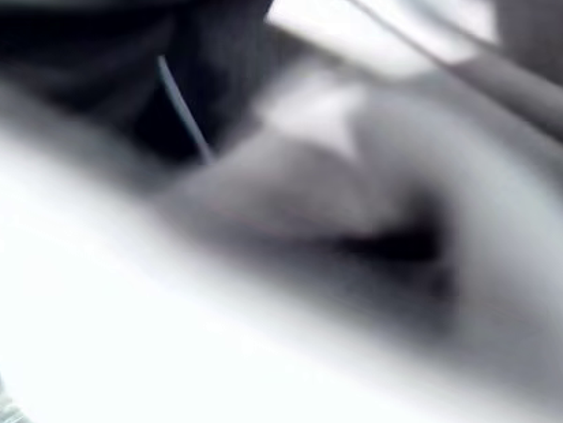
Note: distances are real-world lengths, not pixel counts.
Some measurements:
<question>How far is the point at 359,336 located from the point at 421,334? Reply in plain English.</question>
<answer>They're about 0.7 centimetres apart.</answer>
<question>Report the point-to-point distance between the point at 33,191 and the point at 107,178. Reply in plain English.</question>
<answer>approx 0.7 centimetres</answer>
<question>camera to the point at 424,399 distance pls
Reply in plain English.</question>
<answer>Its depth is about 4.0 centimetres.</answer>
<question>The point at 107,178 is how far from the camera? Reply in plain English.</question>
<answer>Roughly 4.5 centimetres.</answer>
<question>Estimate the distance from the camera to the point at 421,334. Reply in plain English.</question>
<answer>Maybe 4.6 centimetres.</answer>
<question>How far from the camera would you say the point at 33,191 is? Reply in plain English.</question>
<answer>Depth: 4.2 centimetres.</answer>
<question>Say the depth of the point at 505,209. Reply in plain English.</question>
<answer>That's 5.4 centimetres.</answer>
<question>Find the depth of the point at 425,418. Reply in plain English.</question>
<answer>Maybe 3.9 centimetres.</answer>
